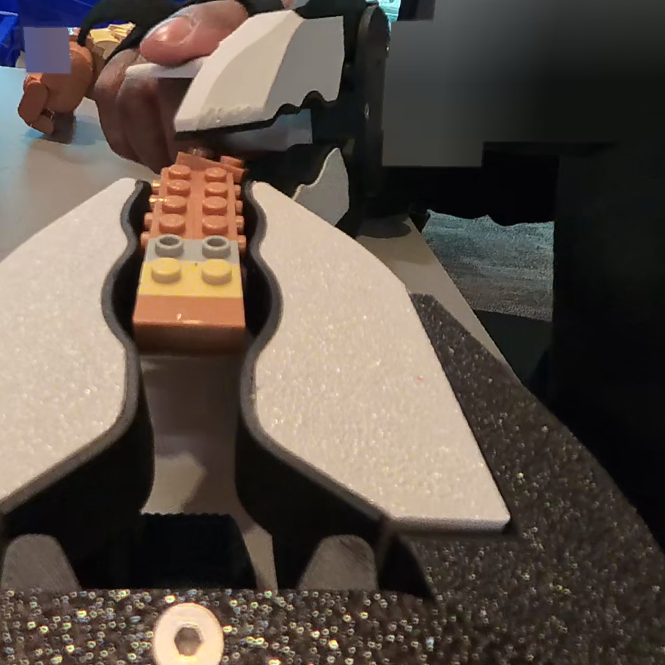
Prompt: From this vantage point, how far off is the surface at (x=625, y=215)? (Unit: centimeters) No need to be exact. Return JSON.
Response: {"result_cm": 29}

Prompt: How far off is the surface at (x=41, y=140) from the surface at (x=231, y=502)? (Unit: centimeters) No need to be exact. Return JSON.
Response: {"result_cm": 31}

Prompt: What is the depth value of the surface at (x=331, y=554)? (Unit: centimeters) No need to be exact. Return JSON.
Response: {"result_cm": 6}

